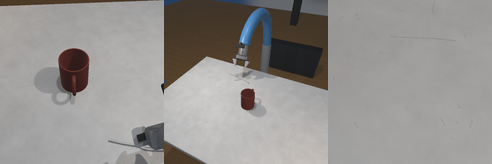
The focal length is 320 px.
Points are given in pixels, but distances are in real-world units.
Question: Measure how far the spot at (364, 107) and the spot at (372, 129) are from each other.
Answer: about 2.2 centimeters

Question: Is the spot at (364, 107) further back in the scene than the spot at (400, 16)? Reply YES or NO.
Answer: NO

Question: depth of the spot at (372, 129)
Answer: about 27.1 centimeters

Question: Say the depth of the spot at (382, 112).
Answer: about 28.0 centimeters

